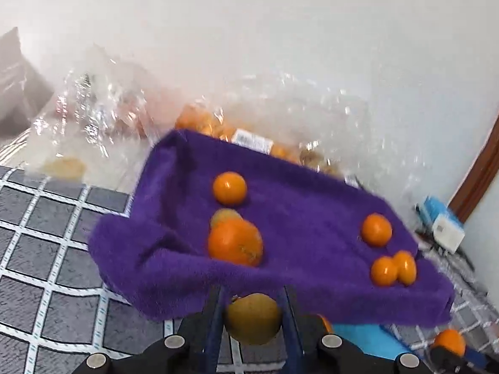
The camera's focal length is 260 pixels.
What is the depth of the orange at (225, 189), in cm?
25.2
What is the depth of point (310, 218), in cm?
30.5
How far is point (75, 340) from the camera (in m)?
0.110
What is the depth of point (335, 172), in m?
0.387
